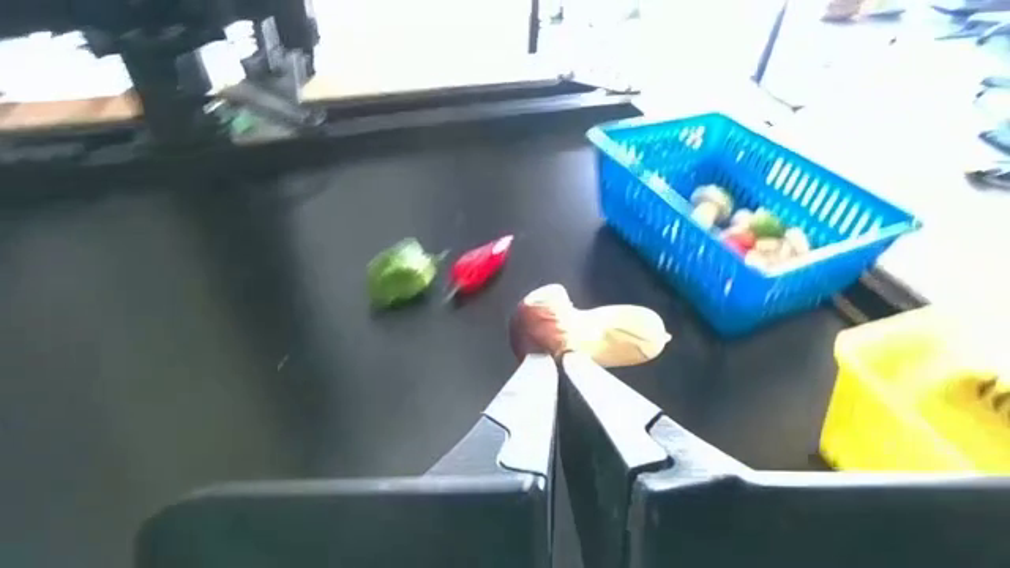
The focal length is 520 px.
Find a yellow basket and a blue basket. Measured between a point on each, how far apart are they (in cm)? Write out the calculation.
Yellow basket: pixel (923, 396), depth: about 23.7 cm
Blue basket: pixel (679, 261), depth: about 28.7 cm
Offset across the image: about 11.8 cm
Depth offset = 28.7 - 23.7 = 5.0 cm
Total distance = sqrt(offset across the image^2 + depth offset^2) = sqrt(11.8^2 + 5.0^2) = 12.8 cm
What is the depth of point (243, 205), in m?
0.359
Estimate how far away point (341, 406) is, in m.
0.238
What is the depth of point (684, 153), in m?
0.367
